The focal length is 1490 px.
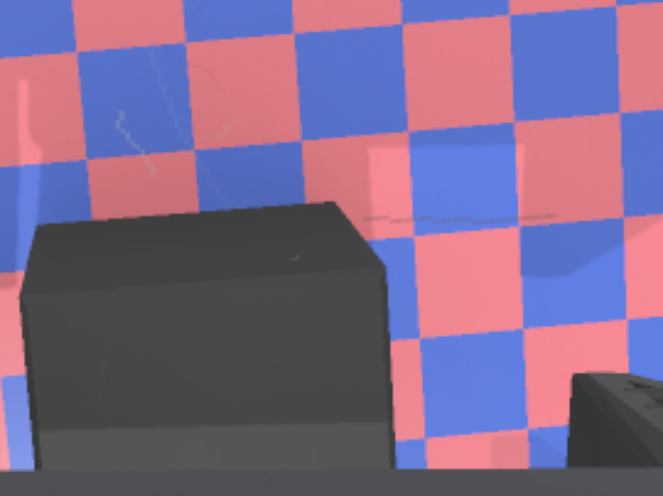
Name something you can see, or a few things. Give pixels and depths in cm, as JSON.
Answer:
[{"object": "block", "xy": [209, 342], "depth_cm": 15.4}]

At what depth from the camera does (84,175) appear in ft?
0.611

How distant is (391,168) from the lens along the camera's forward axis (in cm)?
19.2

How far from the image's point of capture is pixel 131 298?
0.151 metres

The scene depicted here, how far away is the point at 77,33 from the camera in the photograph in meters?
0.182
